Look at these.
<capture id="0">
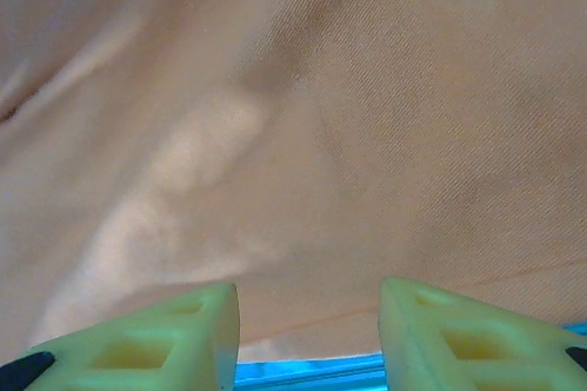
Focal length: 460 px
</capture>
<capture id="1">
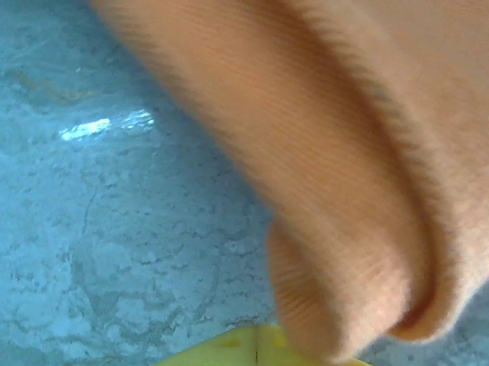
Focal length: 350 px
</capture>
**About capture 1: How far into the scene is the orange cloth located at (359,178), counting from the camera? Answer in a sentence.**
Measured from the camera, the orange cloth located at (359,178) is 8.1 cm away.

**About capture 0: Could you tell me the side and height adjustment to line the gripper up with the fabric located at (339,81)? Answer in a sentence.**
In the plane perpendicular to the gripper's axis, the tool must move to align with the fabric located at (339,81) by 1.6 cm to the right and 0.1 cm up.

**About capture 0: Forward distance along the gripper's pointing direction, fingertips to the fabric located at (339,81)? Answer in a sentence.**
Along the gripper's pointing direction, the fabric located at (339,81) lies ahead of the fingertips by 13.1 cm.

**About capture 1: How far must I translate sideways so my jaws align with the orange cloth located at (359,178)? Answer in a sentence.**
Laterally, the orange cloth located at (359,178) lies away from the gripper tips by 2.4 cm to the right.

